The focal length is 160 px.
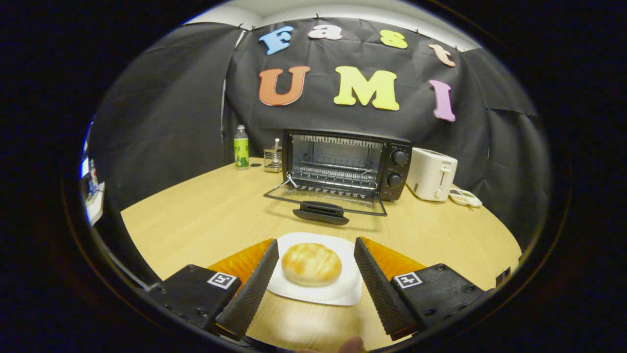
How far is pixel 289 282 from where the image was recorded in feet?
0.538

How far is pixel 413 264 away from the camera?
8.1 centimetres

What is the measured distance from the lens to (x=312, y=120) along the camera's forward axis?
77.4 centimetres

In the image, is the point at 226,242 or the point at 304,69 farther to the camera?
the point at 304,69

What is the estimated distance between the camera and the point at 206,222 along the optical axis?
26.5cm

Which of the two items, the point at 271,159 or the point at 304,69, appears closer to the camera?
the point at 271,159

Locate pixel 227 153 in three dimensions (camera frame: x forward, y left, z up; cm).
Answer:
(88.9, 59.1, 19.1)

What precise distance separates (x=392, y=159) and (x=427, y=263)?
28.1 cm

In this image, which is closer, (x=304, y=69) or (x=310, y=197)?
(x=310, y=197)

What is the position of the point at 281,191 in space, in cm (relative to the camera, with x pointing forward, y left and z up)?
(43.6, 10.2, -4.2)

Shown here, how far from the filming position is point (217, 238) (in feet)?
0.758

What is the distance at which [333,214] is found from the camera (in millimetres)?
304

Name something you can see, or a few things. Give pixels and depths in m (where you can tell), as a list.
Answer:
- table (196, 215): 0.277 m
- rack (335, 172)
- plate (338, 294): 0.145 m
- bun (311, 264): 0.156 m

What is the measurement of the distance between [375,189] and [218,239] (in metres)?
0.391

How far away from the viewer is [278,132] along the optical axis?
80.4 cm

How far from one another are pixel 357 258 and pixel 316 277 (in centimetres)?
6.0

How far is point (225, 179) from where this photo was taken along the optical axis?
49.5 centimetres

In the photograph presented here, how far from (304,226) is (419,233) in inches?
9.86
